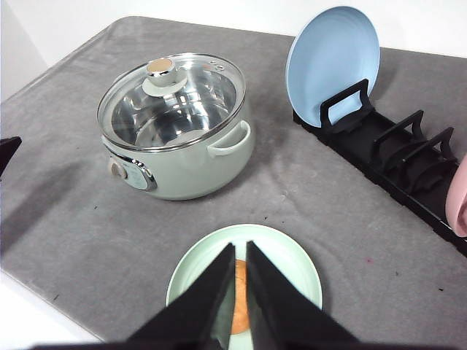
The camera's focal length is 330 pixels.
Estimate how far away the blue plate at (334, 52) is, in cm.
58.8
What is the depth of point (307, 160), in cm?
58.3
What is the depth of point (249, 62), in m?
0.81
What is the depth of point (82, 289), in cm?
48.6
